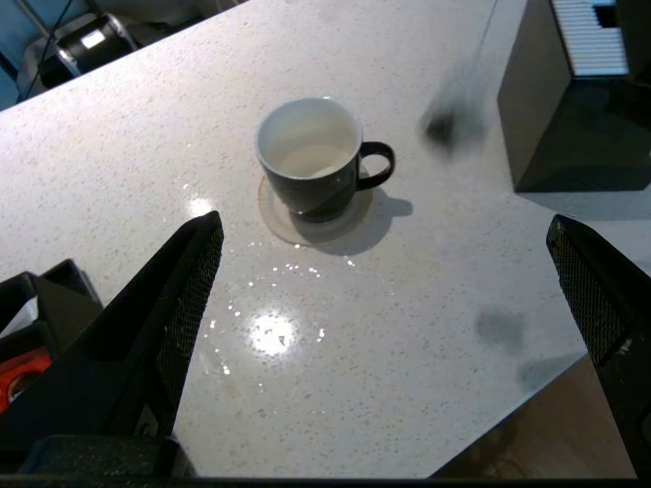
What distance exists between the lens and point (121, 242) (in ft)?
1.503

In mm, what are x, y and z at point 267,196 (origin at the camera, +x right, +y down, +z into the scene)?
(-60, -49, 466)

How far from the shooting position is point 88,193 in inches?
19.24

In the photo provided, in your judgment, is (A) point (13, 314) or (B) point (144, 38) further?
(B) point (144, 38)

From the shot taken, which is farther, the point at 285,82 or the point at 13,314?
the point at 285,82

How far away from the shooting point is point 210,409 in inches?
14.87

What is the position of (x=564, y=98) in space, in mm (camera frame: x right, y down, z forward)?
(182, -111, 323)

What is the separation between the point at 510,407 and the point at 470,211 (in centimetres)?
19.2

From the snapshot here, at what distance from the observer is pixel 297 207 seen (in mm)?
405

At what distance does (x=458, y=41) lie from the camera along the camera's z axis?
555 mm

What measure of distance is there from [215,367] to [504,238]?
301 millimetres

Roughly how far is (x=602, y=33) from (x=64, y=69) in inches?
55.08

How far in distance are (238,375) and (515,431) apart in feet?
3.245

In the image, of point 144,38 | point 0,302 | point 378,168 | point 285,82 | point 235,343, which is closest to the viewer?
point 0,302

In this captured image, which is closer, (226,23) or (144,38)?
(226,23)

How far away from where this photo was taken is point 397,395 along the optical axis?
37.0 centimetres

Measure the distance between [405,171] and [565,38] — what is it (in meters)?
0.195

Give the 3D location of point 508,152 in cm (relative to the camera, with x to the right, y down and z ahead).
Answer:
(19.9, -10.0, 46.6)

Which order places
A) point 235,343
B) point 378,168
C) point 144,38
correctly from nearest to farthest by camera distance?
point 235,343 → point 378,168 → point 144,38

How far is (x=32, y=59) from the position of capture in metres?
1.387

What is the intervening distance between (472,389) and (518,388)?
0.130ft

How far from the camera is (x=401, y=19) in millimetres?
580

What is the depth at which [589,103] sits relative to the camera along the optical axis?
12.78 inches
